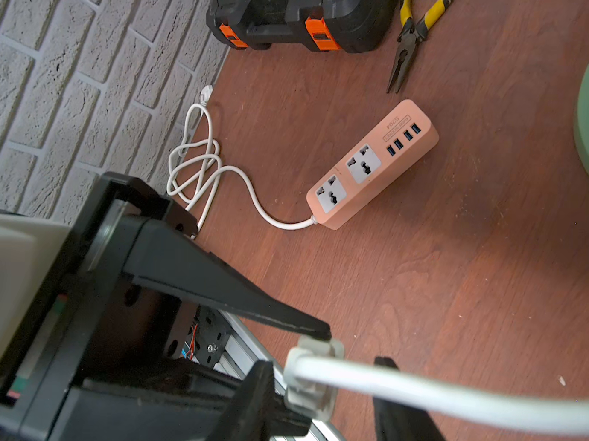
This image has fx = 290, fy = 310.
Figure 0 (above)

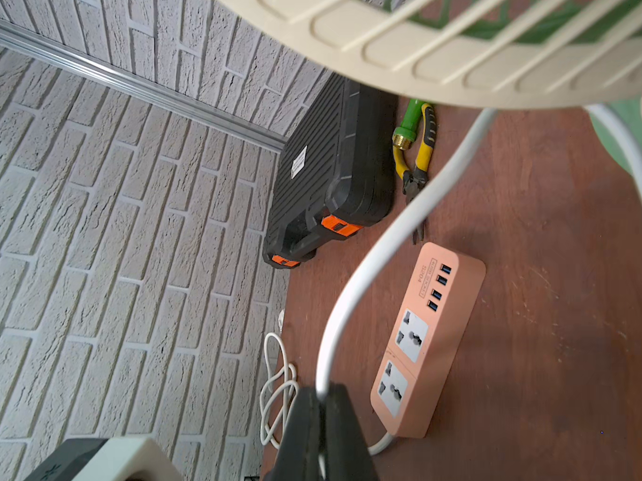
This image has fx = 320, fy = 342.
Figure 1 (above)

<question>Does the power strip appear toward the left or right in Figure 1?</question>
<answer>right</answer>
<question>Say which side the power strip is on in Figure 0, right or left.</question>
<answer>right</answer>
